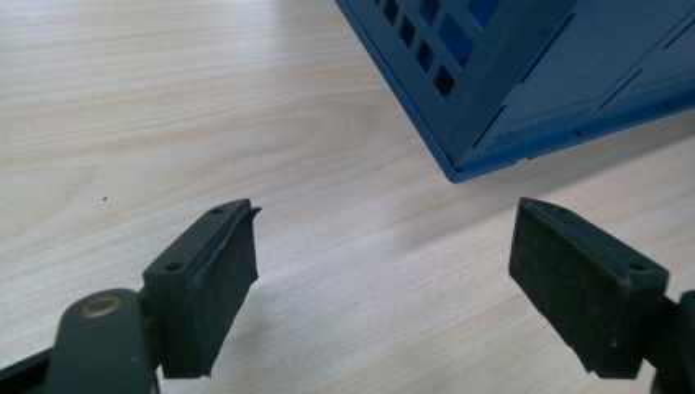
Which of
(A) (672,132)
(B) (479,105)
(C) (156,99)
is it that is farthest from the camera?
(A) (672,132)

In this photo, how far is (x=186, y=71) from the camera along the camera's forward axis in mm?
174

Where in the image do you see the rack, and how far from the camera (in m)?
[525,74], 0.118 m

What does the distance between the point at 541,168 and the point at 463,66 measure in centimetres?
7.6

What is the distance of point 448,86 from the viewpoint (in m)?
0.159

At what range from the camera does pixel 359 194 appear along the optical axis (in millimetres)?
156

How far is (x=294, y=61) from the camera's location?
19.0 centimetres

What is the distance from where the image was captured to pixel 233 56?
0.185 m

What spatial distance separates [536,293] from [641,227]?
0.133 metres

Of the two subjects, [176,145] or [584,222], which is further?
[176,145]

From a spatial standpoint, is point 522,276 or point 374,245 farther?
point 374,245

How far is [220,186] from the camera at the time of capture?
146 millimetres

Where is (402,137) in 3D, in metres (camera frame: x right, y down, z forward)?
(0.027, -0.030, 0.177)

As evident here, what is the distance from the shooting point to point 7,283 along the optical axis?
116 millimetres

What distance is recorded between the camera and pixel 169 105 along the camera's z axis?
162 mm

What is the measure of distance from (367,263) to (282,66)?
0.114 meters

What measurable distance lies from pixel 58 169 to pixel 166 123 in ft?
0.144

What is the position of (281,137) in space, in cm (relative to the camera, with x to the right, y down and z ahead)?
(-3.1, -2.8, 16.4)
